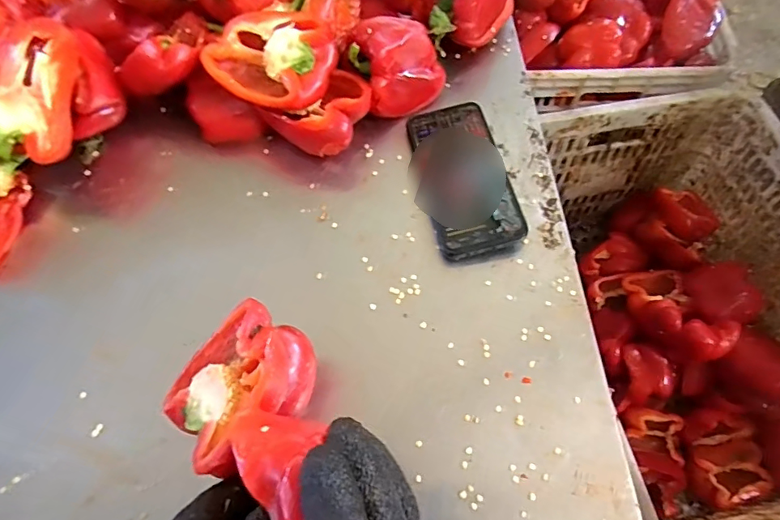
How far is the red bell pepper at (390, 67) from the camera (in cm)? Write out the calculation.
Opposite edges: (375, 16), (414, 112)
Physical span ≈ 10.5 cm
Span in the image = √((414 - 375)² + (112 - 16)²) = 104 px
Focal length ≈ 480 px
Distance = focal length · physical span / span in the image = 480 · 10.5 / 104 = 48.5 cm
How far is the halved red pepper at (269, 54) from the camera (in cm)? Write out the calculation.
Opposite edges: (199, 56), (338, 56)
Physical span ≈ 12.9 cm
Span in the image = 338 - 199 = 139 px
Distance = focal length · physical span / span in the image = 480 · 12.9 / 139 = 44.5 cm
